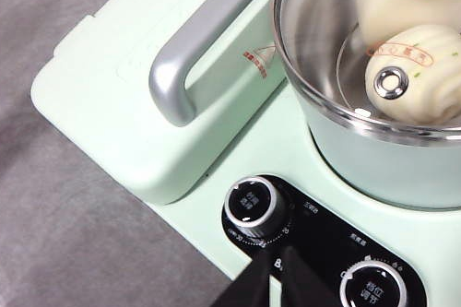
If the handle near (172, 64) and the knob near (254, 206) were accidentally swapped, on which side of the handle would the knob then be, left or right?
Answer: left
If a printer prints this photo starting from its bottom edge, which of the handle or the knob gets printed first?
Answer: the knob
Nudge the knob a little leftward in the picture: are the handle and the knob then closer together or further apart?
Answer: closer together
